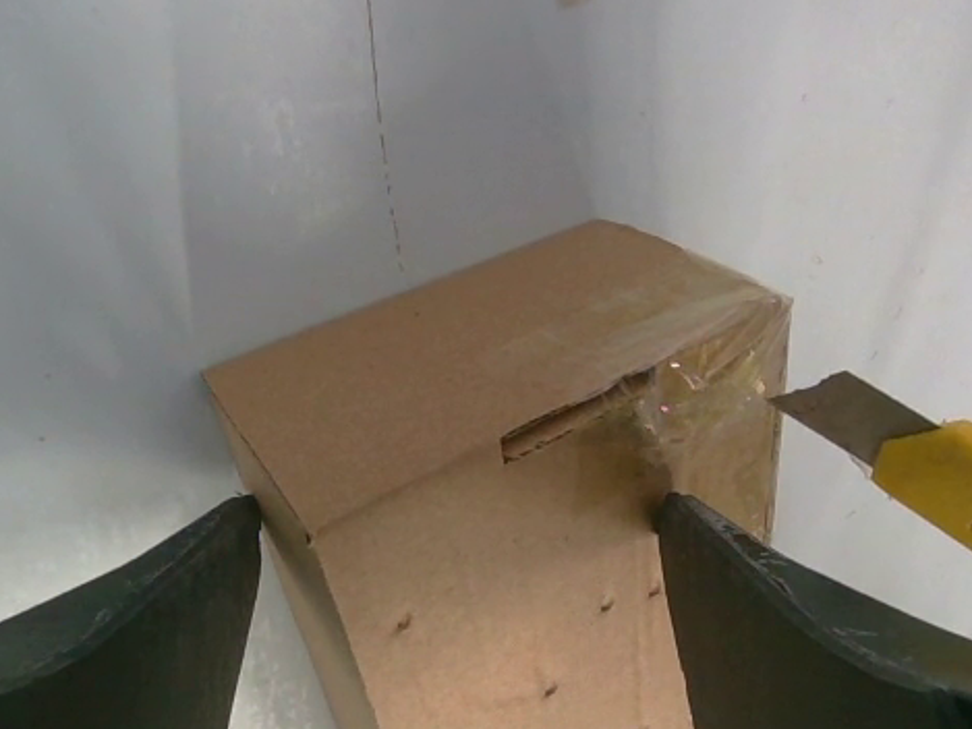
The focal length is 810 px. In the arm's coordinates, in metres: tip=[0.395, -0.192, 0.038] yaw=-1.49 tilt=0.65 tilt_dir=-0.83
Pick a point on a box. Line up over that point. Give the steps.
Box: pixel (463, 450)
Where the gripper would land: (457, 496)
Gap right in the image ≈ -0.010 m
Gap up in the image ≈ 0.023 m
Image right, in the arm's axes = (cos(yaw), sin(yaw)) = (cos(-1.49), sin(-1.49)) = (0.081, -0.997)
Image up, in the arm's axes = (-sin(yaw), cos(yaw)) = (0.997, 0.081)
Move = gap right * image right + gap up * image up = -0.010 * (0.081, -0.997) + 0.023 * (0.997, 0.081) = (0.022, 0.012) m
Goal = tip + move = (0.395, -0.192) + (0.022, 0.012) = (0.417, -0.180) m
Length of the move = sqrt(0.022^2 + 0.012^2) = 0.025 m
Lined up before moving (within 0.02 m)? 0.025 >= 0.02, so no
